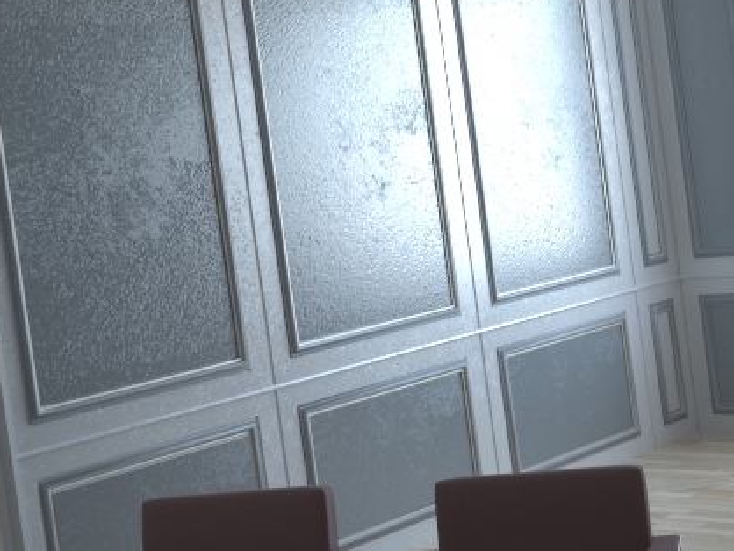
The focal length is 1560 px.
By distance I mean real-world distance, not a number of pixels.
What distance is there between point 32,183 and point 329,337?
123 cm

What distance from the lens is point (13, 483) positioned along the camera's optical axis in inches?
166

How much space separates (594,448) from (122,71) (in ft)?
8.47

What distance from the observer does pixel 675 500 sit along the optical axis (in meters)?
5.54

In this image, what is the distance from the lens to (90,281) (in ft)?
14.5

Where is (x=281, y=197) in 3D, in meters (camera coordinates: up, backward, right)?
(0.25, -4.98, -0.27)

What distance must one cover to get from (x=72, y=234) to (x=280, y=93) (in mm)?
946

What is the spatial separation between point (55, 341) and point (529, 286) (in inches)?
84.4

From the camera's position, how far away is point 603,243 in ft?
20.5

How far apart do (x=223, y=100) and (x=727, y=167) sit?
2.48 m

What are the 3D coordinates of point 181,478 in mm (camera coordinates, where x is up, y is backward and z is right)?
(-603, -4636, -552)

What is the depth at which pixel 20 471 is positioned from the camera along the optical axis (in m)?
4.23

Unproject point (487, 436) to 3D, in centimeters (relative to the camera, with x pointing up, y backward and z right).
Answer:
(-58, -566, 43)

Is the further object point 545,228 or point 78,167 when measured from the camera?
point 545,228

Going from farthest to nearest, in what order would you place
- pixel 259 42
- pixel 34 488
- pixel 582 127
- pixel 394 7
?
pixel 582 127 → pixel 394 7 → pixel 259 42 → pixel 34 488

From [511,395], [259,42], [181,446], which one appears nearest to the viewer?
[181,446]

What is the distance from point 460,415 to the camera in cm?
557

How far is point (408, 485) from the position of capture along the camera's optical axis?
211 inches

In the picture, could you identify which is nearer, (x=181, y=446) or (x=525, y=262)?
(x=181, y=446)

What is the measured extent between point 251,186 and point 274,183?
0.09m

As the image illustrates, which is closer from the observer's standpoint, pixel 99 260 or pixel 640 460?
pixel 99 260

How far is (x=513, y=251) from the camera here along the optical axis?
582cm

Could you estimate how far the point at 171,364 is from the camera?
15.2 ft
